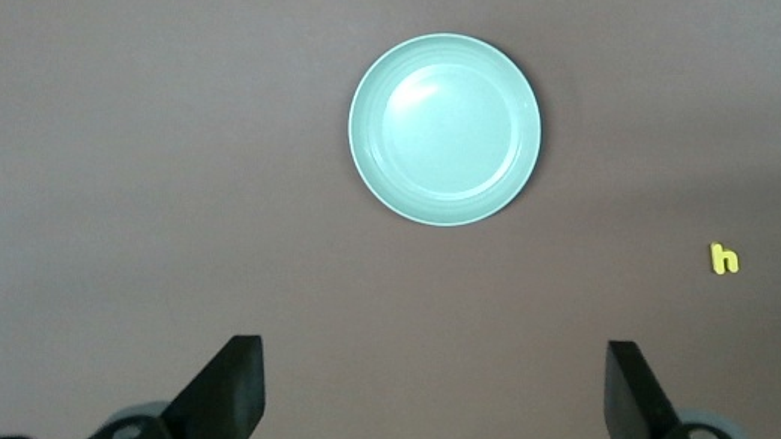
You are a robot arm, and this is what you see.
depth at the plate at (445, 120): 620 millimeters.
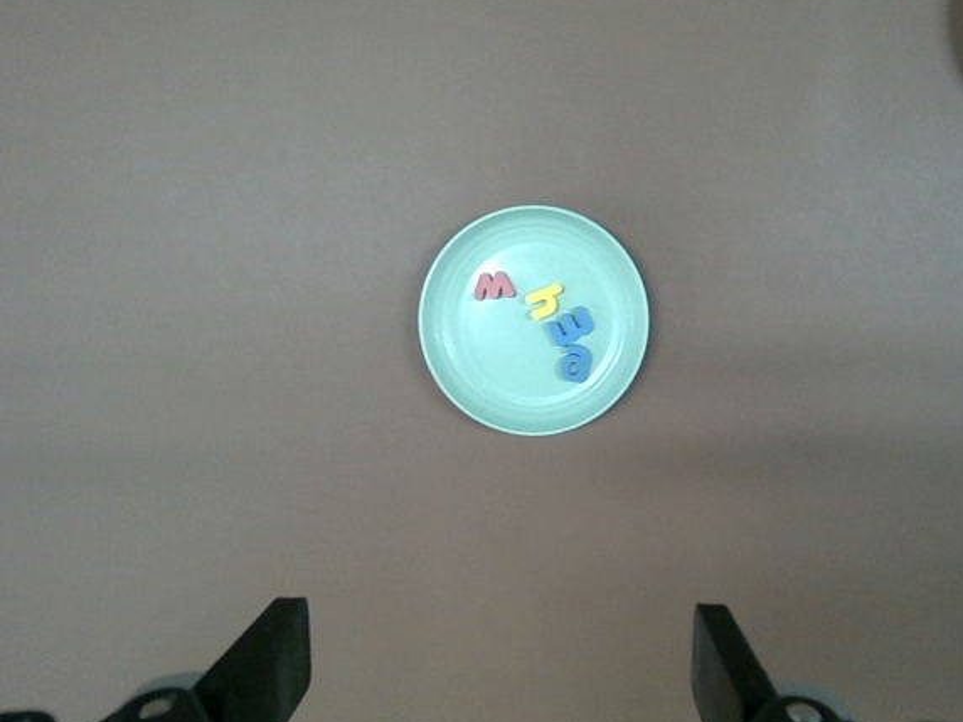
depth at the plate at (532, 302): 583 millimeters.
